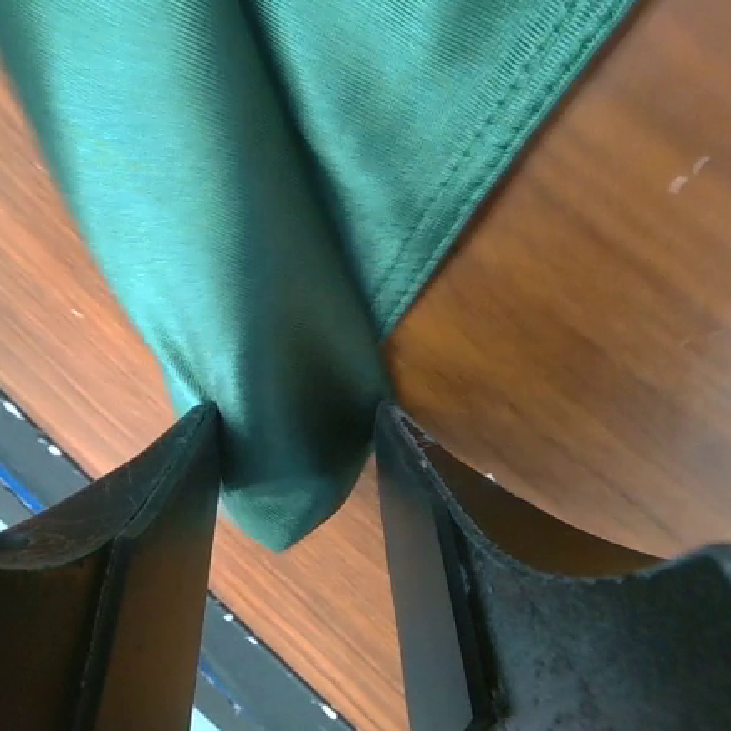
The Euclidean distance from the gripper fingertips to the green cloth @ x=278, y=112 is 67 mm.
